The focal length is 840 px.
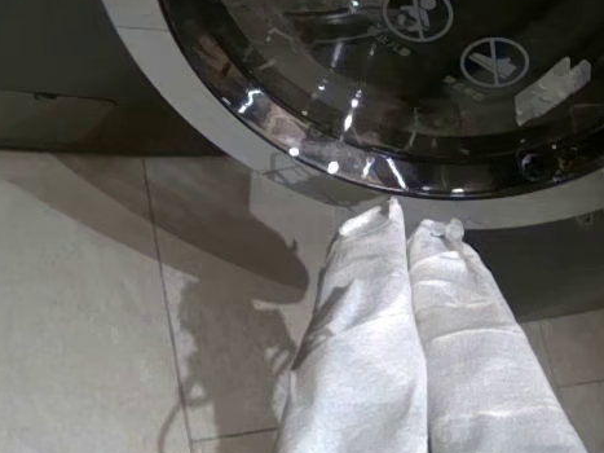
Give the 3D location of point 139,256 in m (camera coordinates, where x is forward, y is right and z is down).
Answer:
(1.109, -0.214, 0.041)

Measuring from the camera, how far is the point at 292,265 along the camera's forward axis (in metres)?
1.230

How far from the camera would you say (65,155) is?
111.1cm

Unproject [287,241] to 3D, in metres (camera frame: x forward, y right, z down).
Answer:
(1.243, -0.022, 0.023)

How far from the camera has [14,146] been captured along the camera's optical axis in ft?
3.466

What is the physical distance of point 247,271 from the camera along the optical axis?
3.893ft

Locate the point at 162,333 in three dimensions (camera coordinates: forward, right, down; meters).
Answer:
(1.084, -0.181, 0.138)

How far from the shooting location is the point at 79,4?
825 mm

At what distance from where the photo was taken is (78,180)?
1109 mm

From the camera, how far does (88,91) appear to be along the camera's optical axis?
3.198 feet

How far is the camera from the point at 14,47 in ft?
2.853

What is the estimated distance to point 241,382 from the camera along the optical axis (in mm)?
1113
